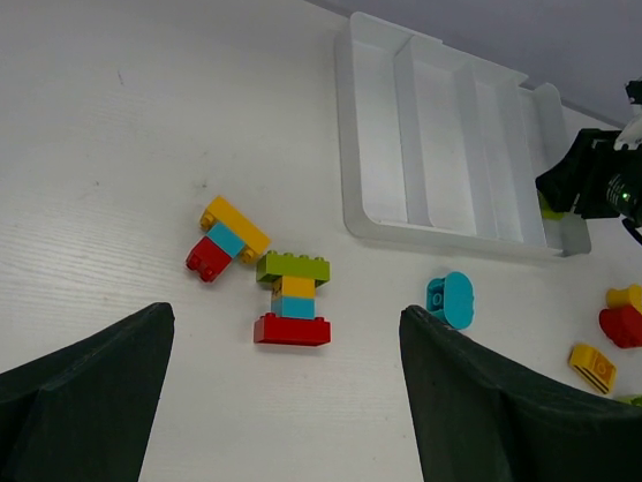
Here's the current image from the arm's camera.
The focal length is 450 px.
Prompt: What's the distance to the spot at pixel x=58, y=60 from the camera position?
[1] 16.1 in
[2] 68.4 in
[3] 33.2 in
Response: 1

Prompt: Estimate how far from the lens the spot at pixel x=255, y=304 is.
[1] 4.0 in
[2] 16.3 in
[3] 8.1 in
Response: 2

Prompt: I want to know how far the spot at pixel x=278, y=213 is from the camera.
[1] 27.7 in
[2] 42.7 in
[3] 11.6 in
[4] 17.9 in
Response: 4

